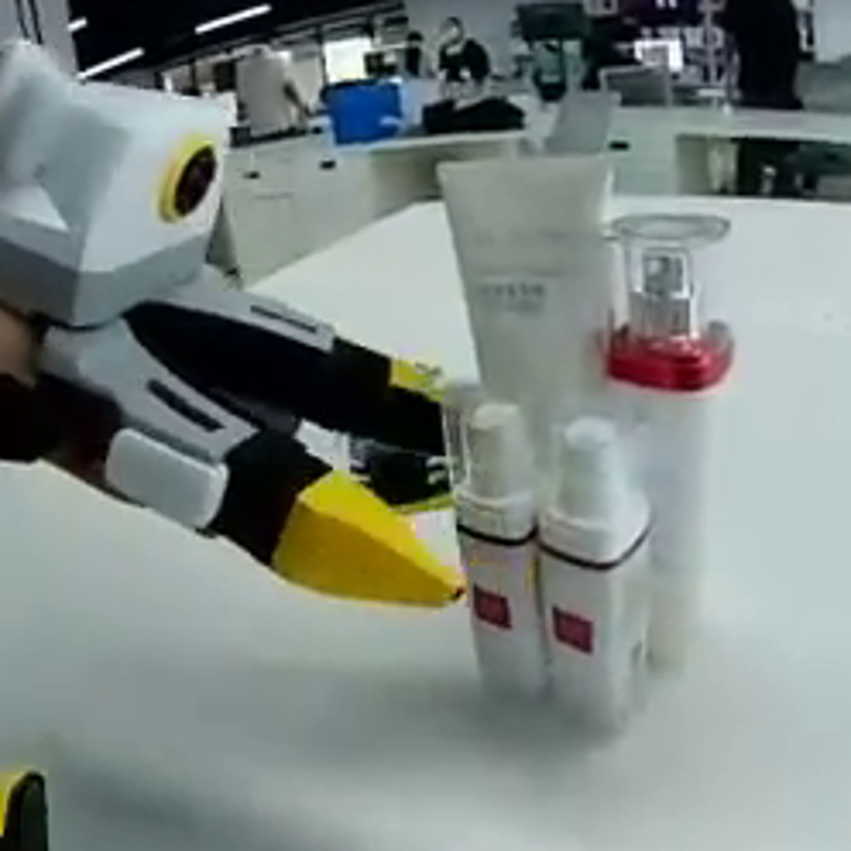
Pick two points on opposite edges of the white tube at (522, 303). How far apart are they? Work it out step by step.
Real size ≈ 5.0 cm
Endpoints: (468, 303), (609, 303)
Apparent size = 609 - 468 = 141 px
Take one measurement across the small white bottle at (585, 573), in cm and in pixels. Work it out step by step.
Real size ≈ 3.3 cm
Endpoints: (540, 573), (646, 573)
Apparent size = 646 - 540 = 106 px
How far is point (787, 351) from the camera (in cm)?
51.9
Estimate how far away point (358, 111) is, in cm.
275.4
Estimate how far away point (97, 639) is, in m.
0.330
